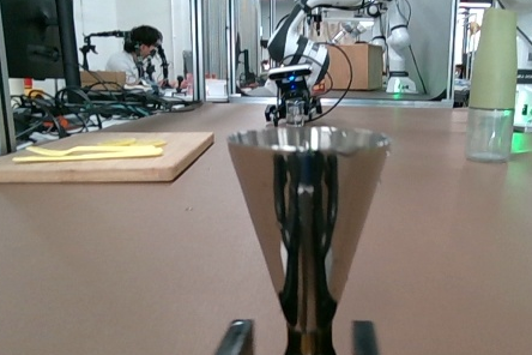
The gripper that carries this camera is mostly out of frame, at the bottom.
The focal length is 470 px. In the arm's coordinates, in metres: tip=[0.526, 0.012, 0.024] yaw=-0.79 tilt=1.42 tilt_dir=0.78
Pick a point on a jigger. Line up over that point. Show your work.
Jigger: at (307, 202)
Going straight down, the gripper lands at: (301, 346)
Offset right in the picture ≈ 0.004 m
Offset up in the picture ≈ -0.028 m (as if seen from straight overhead; perspective puts the point's pixel above the landing spot)
Picture right, in the arm's axes = (cos(yaw), sin(yaw)) = (cos(-0.79), sin(-0.79)) = (0.704, -0.710)
Picture up, in the arm's axes = (-sin(yaw), cos(yaw)) = (0.710, 0.704)
Move = offset right × picture right + offset up × picture up = 0.004 × (0.704, -0.710) + (-0.028) × (0.710, 0.704) = (-0.017, -0.023) m
Target = tip + move = (0.526, 0.012) + (-0.017, -0.023) = (0.509, -0.011) m
Length of the move = √((-0.017)² + (-0.023)²) = 0.029 m
Already lined up (within 0.02 m)? 0.029 ≥ 0.02, so no
